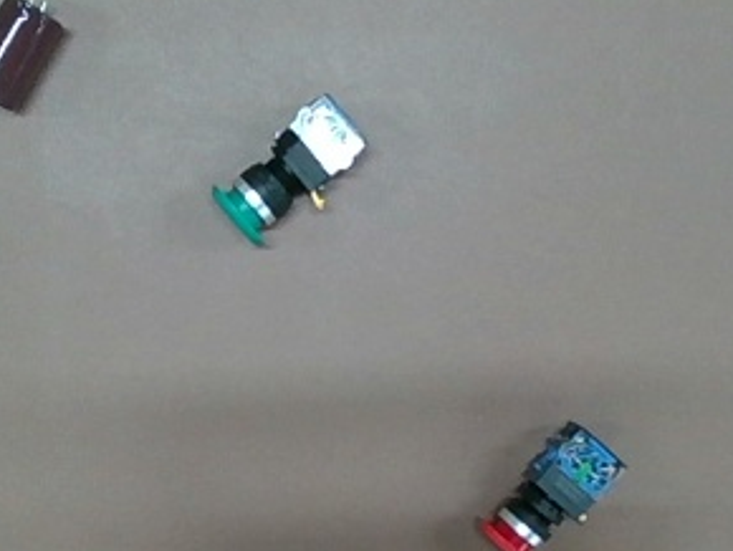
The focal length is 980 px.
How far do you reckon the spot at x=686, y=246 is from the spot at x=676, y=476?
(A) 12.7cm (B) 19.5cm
A
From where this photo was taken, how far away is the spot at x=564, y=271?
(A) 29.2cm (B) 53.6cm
B
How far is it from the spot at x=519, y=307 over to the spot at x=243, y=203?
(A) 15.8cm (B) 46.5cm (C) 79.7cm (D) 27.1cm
A
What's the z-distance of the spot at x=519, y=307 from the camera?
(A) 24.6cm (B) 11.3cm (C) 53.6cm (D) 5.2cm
C
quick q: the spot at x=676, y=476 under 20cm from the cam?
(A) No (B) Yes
A
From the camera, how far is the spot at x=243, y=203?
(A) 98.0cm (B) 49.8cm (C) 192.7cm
B
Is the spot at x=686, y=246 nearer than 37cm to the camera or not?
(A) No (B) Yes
A
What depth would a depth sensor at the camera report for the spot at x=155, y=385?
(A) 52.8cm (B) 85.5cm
A
